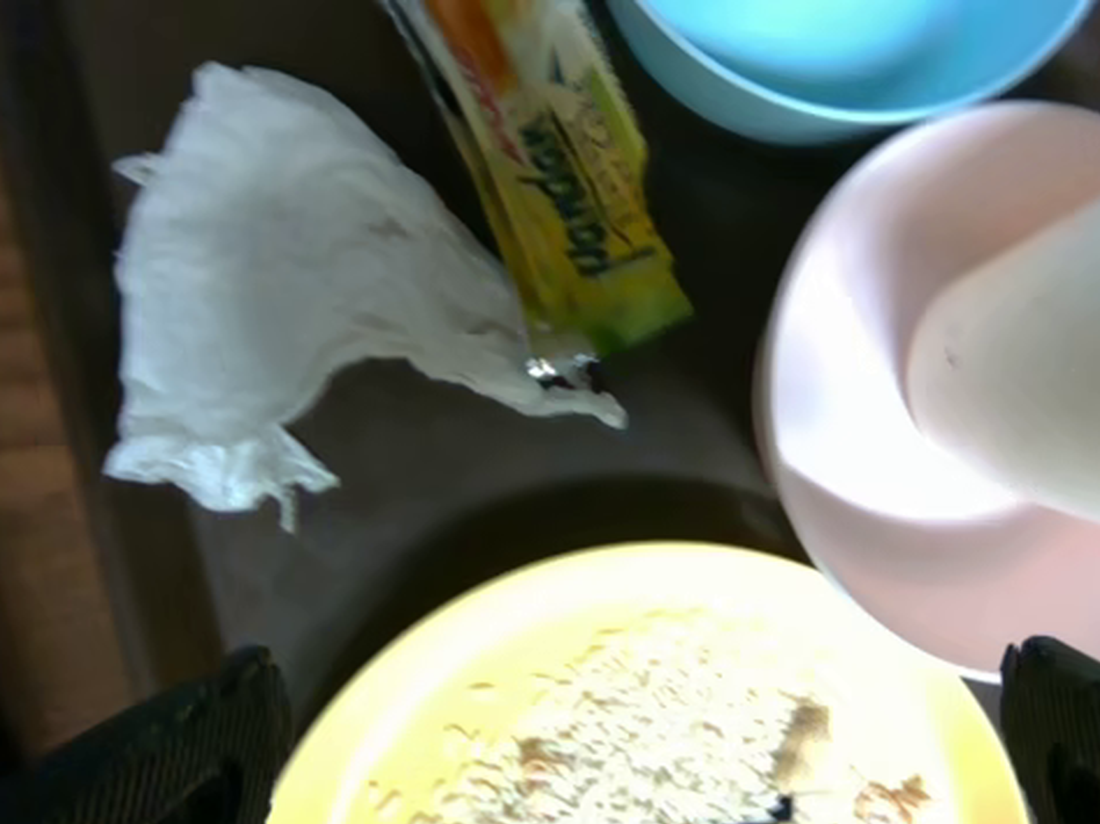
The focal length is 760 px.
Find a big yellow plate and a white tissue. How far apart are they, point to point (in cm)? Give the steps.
Big yellow plate: at (374, 757), depth ≈ 17.5 cm
White tissue: at (300, 263), depth ≈ 15.6 cm
Gap across the image ≈ 11.2 cm
Depth gap = 17.5 - 15.6 = 1.9 cm
Straight-line distance = √(gap across the image² + depth gap²) = √(11.2² + 1.9²) = 11.4 cm
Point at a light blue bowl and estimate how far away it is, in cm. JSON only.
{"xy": [1003, 35], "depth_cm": 17.1}
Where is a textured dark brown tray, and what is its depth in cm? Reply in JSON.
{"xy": [481, 490], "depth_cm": 18.3}
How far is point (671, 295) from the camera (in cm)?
18.3
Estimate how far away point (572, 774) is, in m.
0.180
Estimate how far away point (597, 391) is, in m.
0.184
